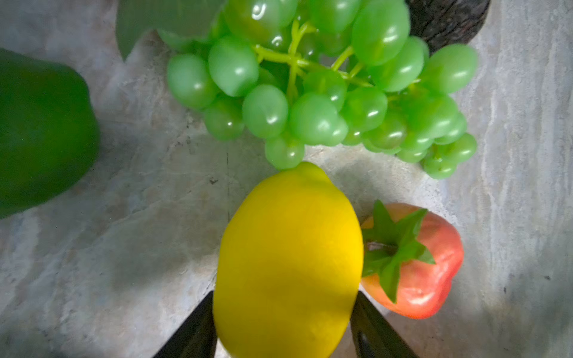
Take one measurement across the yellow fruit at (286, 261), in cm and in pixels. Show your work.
Physical span ≈ 5.5 cm
Opposite edges: (219, 253), (361, 272)
Span in pixels = √((361 − 219)² + (272 − 253)²) = 143 px
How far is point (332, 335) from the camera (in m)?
0.073
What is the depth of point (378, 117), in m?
0.088
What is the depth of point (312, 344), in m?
0.071
